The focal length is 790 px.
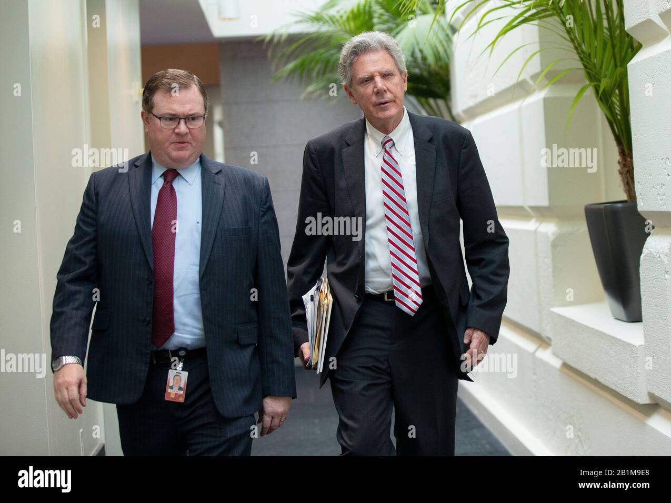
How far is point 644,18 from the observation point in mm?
2680

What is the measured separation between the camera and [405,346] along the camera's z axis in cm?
261

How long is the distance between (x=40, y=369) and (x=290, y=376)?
145 cm

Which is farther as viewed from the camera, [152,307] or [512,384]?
[512,384]

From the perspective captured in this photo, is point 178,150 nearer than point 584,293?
Yes

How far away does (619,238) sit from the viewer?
10.2 feet

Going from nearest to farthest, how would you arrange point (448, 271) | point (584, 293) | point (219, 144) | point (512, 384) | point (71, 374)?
point (71, 374) → point (448, 271) → point (584, 293) → point (512, 384) → point (219, 144)

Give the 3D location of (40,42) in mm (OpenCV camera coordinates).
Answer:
(-1271, -899, 3395)

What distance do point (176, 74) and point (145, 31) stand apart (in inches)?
230

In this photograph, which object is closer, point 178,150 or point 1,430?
point 178,150

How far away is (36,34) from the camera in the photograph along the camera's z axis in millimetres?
3331

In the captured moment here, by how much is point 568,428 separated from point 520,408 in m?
0.81

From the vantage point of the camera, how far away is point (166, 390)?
230 centimetres

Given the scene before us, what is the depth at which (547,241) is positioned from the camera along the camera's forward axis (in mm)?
3936

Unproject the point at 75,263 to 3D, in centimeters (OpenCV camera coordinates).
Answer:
(-76, 4, 232)

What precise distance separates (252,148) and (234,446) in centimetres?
684

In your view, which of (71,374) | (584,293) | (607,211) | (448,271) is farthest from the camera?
(584,293)

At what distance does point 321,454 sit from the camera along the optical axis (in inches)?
186

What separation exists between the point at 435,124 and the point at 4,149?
178cm

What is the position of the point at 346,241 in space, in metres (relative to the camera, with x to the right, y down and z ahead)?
(0.04, -0.03, 2.66)

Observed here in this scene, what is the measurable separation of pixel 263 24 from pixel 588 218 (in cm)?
587

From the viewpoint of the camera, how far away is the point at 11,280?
332cm

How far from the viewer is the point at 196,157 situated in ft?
7.92
